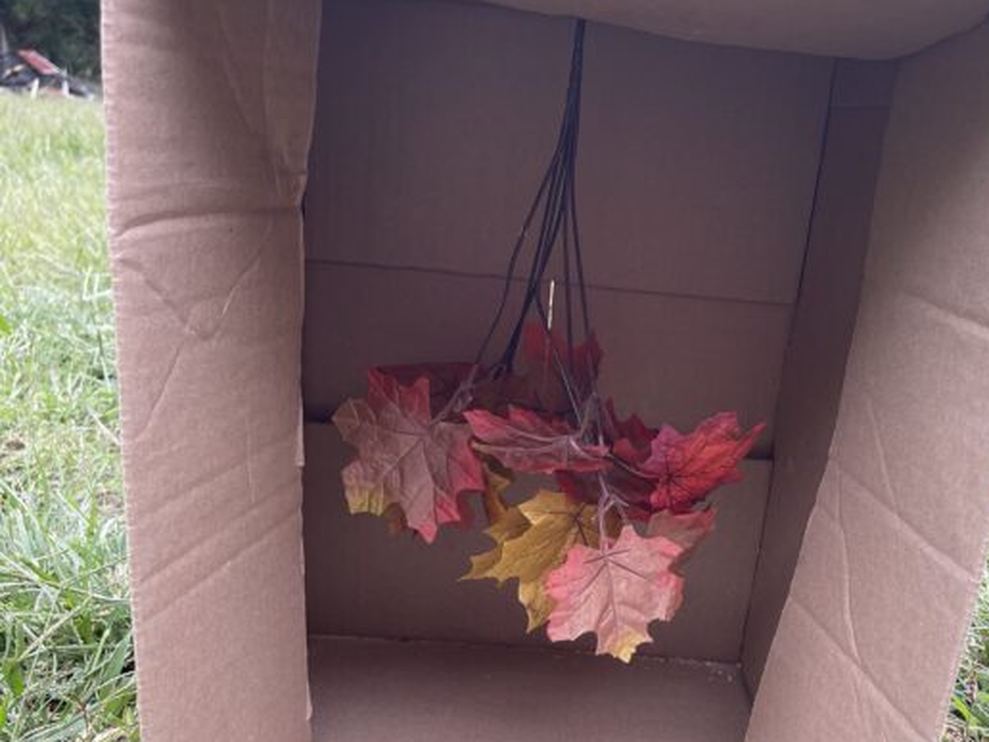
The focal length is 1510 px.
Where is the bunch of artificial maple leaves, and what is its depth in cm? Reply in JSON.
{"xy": [572, 472], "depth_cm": 76.0}
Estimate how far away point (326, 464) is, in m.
0.902
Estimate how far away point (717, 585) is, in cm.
94.9
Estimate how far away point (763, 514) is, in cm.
92.8
